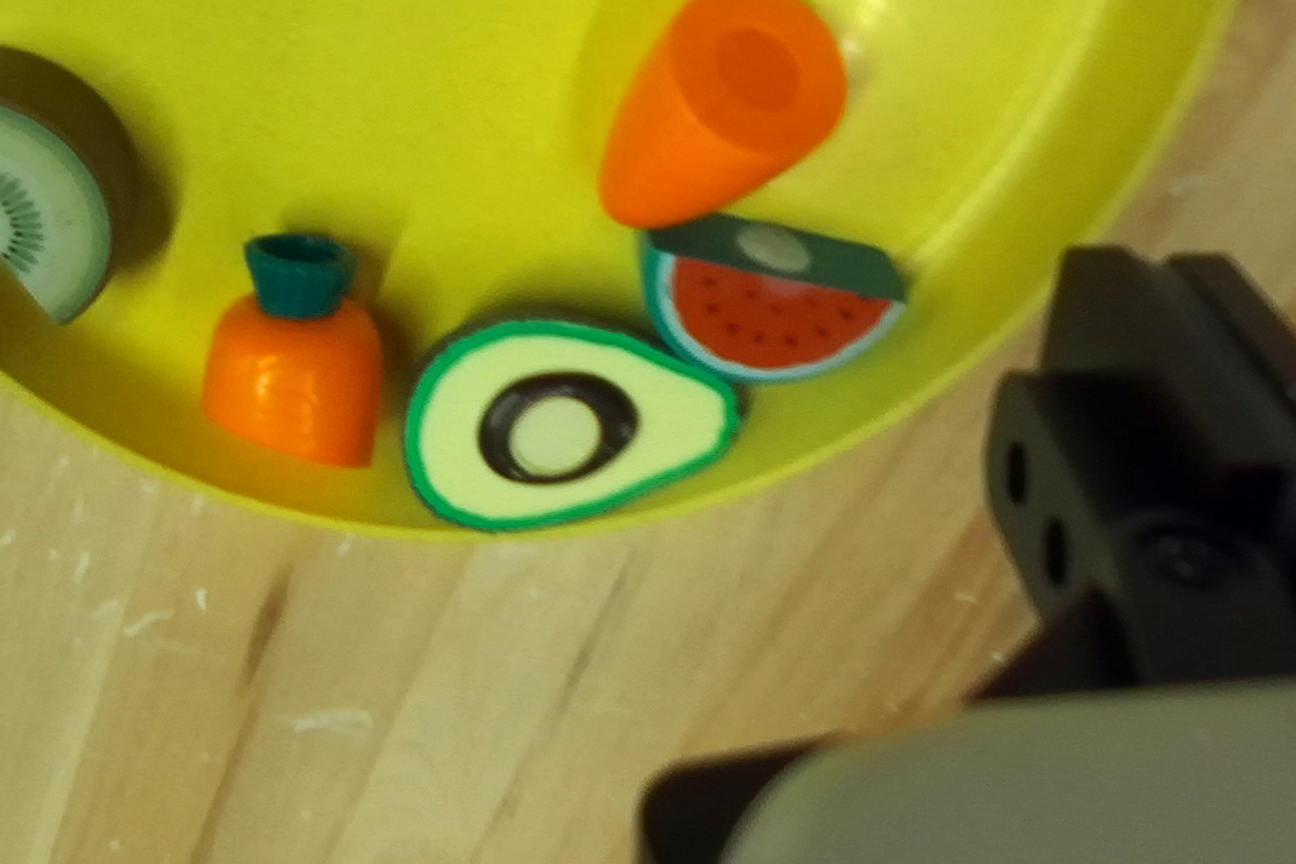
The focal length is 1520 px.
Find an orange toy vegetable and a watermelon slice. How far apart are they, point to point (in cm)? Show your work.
Orange toy vegetable: pixel (731, 109), depth ≈ 25.7 cm
Watermelon slice: pixel (780, 296), depth ≈ 28.6 cm
Offset across the image ≈ 3.3 cm
Depth offset = 28.6 - 25.7 = 2.9 cm
Straight-line distance = sqrt(offset across the image^2 + depth offset^2) = sqrt(3.3^2 + 2.9^2) = 4.4 cm
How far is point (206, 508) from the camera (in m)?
0.34
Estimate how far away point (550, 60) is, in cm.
28.0
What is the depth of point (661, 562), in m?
0.35
